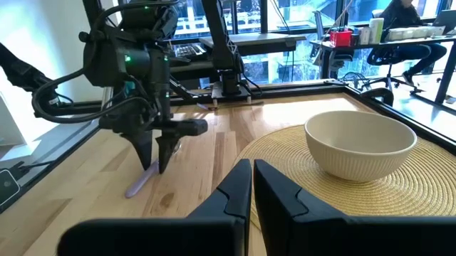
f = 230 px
Estimate the left/right move needed to align the gripper with the bowl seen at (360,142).
=> For the bowl: 21.0 centimeters to the right.
How far should the end effector advance along its axis to be level with the bowl?
=> I'd say 26.7 centimeters.
